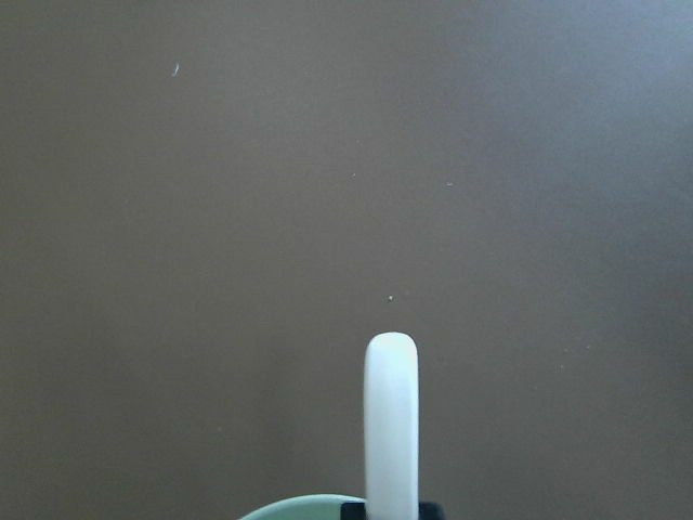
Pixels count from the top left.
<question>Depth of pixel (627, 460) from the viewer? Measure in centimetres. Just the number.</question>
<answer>23.6</answer>
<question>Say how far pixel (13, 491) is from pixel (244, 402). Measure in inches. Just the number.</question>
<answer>5.0</answer>
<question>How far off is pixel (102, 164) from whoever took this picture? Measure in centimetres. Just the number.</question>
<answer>31.5</answer>
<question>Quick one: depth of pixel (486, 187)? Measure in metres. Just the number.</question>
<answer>0.288</answer>
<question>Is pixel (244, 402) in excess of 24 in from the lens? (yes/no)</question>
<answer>No.</answer>
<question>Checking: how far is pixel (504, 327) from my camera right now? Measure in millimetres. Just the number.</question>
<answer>261</answer>
